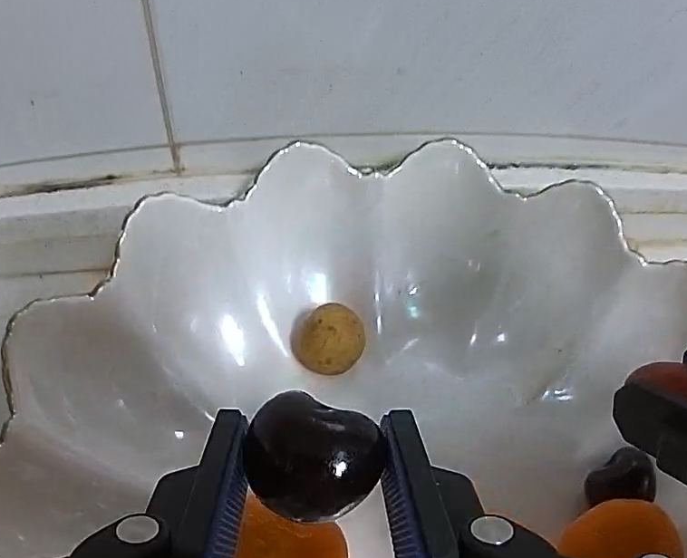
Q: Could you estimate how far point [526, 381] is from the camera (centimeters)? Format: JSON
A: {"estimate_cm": 22.6}
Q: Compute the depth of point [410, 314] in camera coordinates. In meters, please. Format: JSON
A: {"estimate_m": 0.235}
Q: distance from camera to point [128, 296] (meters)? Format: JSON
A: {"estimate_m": 0.185}
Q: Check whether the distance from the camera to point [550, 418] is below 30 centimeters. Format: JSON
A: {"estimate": true}
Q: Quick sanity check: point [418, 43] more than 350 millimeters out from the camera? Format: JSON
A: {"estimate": false}
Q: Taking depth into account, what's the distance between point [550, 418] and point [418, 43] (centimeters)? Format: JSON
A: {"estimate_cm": 16.2}
